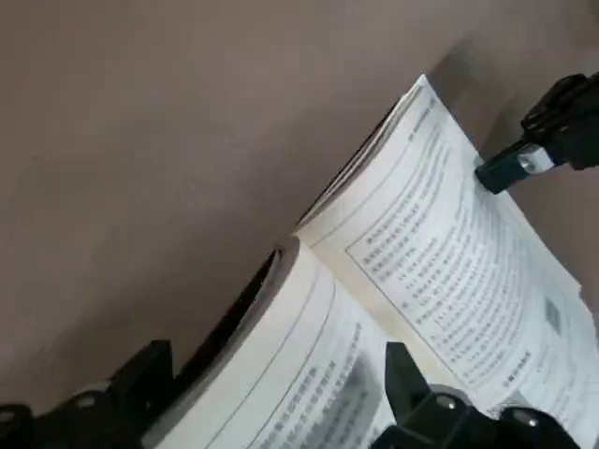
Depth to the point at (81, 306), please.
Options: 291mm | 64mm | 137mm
137mm
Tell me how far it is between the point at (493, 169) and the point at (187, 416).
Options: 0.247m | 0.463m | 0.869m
0.247m
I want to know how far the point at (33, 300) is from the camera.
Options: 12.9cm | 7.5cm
12.9cm
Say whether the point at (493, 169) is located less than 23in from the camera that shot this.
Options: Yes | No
Yes
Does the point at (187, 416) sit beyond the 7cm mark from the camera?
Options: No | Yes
Yes
